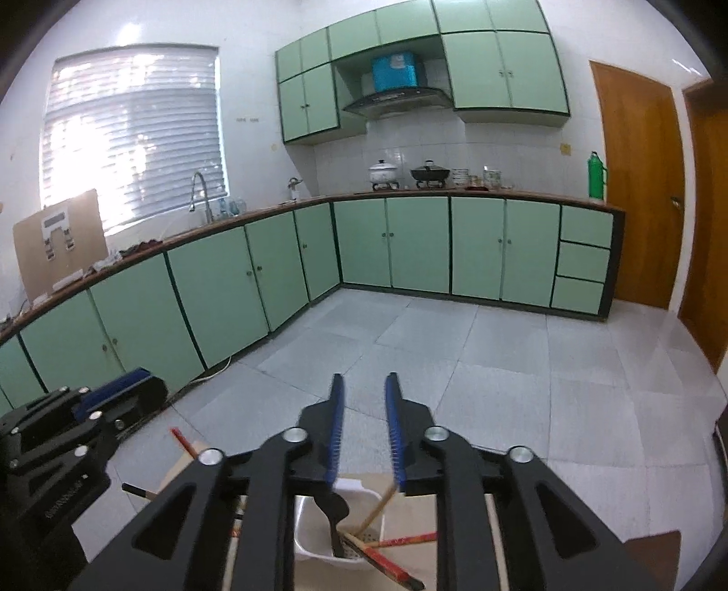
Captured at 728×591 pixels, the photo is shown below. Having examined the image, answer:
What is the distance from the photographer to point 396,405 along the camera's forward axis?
94 mm

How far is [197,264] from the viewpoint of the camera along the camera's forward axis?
123.3 cm

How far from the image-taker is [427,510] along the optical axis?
0.28 meters

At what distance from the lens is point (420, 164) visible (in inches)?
84.10

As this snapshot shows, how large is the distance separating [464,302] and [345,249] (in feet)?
3.39

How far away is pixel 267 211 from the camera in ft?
5.19

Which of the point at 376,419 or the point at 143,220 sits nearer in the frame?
the point at 376,419

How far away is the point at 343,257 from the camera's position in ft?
7.56

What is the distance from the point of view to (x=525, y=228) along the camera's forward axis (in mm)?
1478

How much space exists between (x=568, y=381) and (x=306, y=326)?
5.297 feet

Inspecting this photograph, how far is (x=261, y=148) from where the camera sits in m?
2.01

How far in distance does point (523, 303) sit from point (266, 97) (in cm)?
272.5

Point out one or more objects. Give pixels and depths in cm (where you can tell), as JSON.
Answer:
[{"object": "holder", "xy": [301, 539], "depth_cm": 17.2}, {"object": "wooden chopstick", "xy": [379, 509]}, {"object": "black spoon", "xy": [334, 519], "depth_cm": 20.0}]

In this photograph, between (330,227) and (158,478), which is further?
(330,227)

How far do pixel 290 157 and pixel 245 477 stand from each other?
2.78 metres

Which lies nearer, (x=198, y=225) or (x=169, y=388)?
(x=169, y=388)

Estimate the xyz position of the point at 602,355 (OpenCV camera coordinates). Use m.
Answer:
(1.358, 0.264, 1.141)

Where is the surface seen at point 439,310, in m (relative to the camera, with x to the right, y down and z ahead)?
(0.515, 0.009, 1.859)
